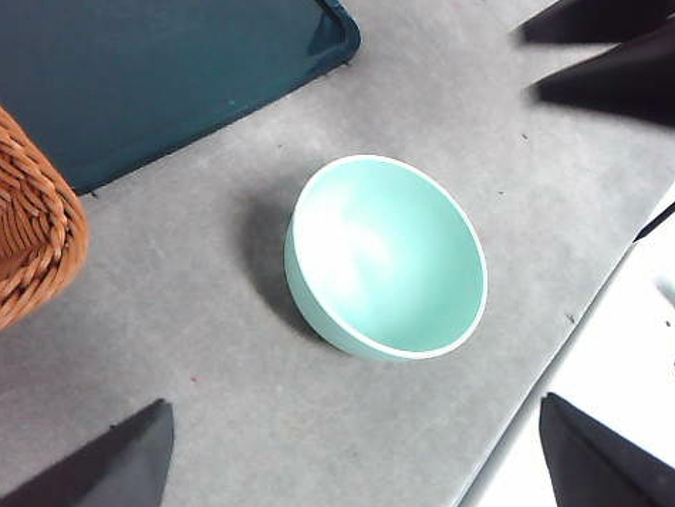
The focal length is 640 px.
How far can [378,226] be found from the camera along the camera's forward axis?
1.339 ft

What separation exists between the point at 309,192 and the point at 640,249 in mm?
336

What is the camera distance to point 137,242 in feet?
1.128

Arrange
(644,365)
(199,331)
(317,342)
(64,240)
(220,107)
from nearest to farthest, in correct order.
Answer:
(64,240), (199,331), (317,342), (220,107), (644,365)

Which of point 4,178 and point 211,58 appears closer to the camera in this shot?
point 4,178

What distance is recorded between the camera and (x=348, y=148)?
0.441m

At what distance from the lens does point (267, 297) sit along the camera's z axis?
1.195 feet

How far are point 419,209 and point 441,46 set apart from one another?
208 millimetres

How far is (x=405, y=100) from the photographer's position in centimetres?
48.8

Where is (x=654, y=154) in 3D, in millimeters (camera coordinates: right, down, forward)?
(305, -96, 615)

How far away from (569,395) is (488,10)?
0.354 m

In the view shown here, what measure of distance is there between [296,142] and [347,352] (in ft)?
0.493

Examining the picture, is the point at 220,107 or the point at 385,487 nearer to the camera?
the point at 385,487

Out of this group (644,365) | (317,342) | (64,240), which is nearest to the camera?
(64,240)

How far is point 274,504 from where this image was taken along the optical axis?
31.7cm

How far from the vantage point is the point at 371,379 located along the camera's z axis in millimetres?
372

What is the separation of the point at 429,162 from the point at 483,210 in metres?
0.054

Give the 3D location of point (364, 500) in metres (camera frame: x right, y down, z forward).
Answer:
(0.014, 0.130, 0.338)

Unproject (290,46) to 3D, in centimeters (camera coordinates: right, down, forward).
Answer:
(-3.2, -14.4, 45.1)

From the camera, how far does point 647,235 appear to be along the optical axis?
1.827ft

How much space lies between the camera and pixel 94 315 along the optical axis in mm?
318

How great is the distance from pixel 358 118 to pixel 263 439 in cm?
23.5

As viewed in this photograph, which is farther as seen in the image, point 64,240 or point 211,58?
point 211,58
